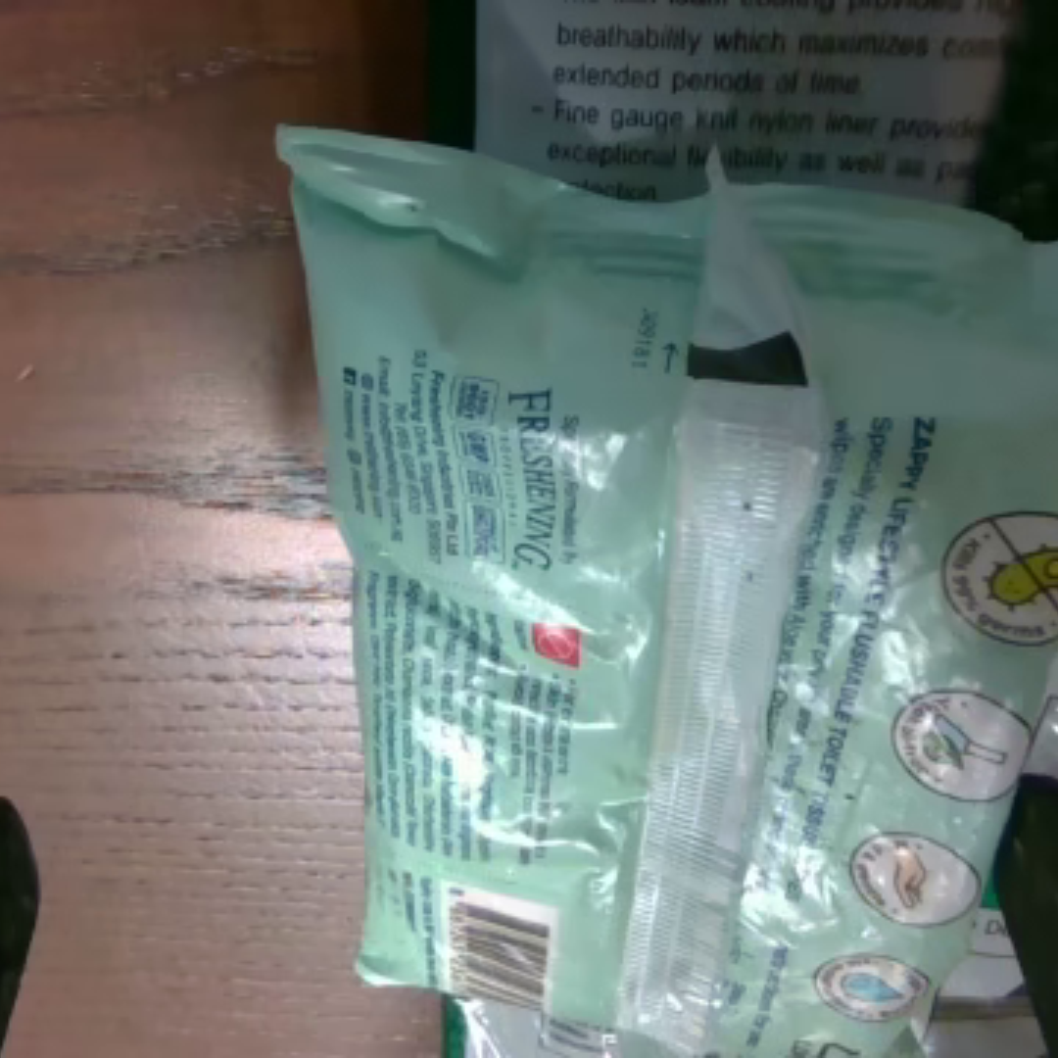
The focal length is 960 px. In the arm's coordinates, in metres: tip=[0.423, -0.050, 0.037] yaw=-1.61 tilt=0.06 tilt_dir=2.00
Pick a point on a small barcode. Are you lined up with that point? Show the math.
Small barcode: pixel (501, 947)
Where the gripper would land: (504, 755)
Error right in the picture ≈ -0.001 m
Error up in the picture ≈ -0.036 m
Picture right, in the arm's axes = (cos(yaw), sin(yaw)) = (cos(-1.61), sin(-1.61)) = (-0.039, -0.999)
Picture up, in the arm's axes = (-sin(yaw), cos(yaw)) = (0.999, -0.039)
Move = error right × picture right + error up × picture up = -0.001 × (-0.039, -0.999) + (-0.036) × (0.999, -0.039) = (-0.036, 0.002) m
Goal = tip + move = (0.423, -0.050) + (-0.036, 0.002) = (0.387, -0.048) m
Distance to move = √((-0.036)² + 0.002²) = 0.036 m
Lined up (within 0.02 m)? 0.036 ≥ 0.02, so no
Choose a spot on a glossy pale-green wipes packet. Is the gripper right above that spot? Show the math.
Glossy pale-green wipes packet: pixel (536, 589)
Where the gripper would land: (504, 755)
Error right in the picture ≈ 0.003 m
Error up in the picture ≈ 0.024 m
Picture right, in the arm's axes = (cos(yaw), sin(yaw)) = (cos(-1.61), sin(-1.61)) = (-0.039, -0.999)
Picture up, in the arm's axes = (-sin(yaw), cos(yaw)) = (0.999, -0.039)
Move = error right × picture right + error up × picture up = 0.003 × (-0.039, -0.999) + 0.024 × (0.999, -0.039) = (0.024, -0.004) m
Goal = tip + move = (0.423, -0.050) + (0.024, -0.004) = (0.447, -0.054) m
Distance to move = √(0.024² + (-0.004)²) = 0.024 m
Lined up (within 0.02 m)? 0.024 ≥ 0.02, so no
